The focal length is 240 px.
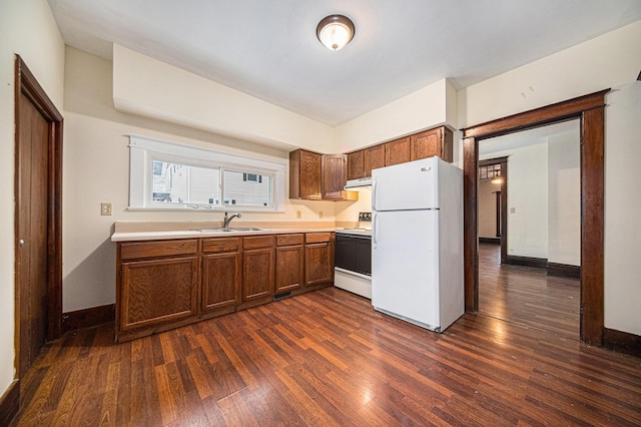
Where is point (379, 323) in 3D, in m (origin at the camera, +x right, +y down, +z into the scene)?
(0.60, 1.12, 2.43)

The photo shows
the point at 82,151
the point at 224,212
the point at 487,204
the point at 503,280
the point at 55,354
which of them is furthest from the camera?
the point at 487,204

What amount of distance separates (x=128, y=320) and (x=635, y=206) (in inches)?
166

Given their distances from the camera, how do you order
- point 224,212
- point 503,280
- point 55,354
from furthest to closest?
1. point 503,280
2. point 224,212
3. point 55,354

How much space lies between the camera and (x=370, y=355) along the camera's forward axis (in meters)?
1.86

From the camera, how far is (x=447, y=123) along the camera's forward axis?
266 centimetres

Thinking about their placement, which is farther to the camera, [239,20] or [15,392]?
[239,20]

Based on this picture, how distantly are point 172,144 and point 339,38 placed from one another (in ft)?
6.95

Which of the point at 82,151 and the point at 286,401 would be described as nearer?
the point at 286,401

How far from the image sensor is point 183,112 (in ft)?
8.26

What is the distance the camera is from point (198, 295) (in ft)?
7.77

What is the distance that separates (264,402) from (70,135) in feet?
9.35

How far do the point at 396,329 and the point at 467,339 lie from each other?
0.60 m

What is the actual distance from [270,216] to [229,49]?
207 centimetres

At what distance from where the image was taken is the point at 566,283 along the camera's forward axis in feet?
12.5

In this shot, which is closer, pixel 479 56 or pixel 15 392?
pixel 15 392

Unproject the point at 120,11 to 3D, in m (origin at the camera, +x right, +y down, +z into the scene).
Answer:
(-1.53, -1.55, 1.82)

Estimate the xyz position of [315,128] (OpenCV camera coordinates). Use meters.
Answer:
(-0.07, -1.35, 3.79)

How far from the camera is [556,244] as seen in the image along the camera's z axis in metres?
4.35

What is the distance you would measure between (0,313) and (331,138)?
3.80 metres

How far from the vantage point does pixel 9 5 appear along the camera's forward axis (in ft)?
4.14

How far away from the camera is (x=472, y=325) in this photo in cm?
239

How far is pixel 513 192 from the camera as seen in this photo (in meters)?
5.34
